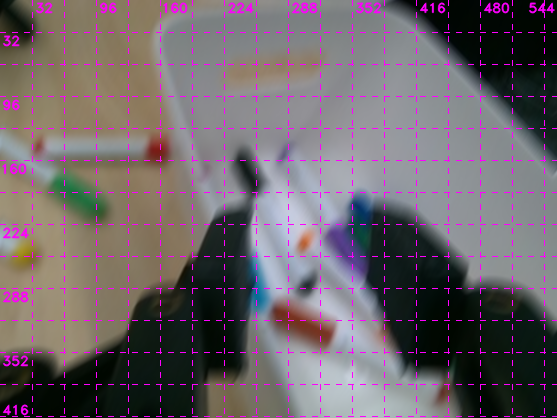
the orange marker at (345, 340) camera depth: 11 inches
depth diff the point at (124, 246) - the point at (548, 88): -57 inches
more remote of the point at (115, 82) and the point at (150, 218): the point at (115, 82)
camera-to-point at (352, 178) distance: 14 inches
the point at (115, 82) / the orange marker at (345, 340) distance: 13 inches
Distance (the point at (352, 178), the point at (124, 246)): 8 inches
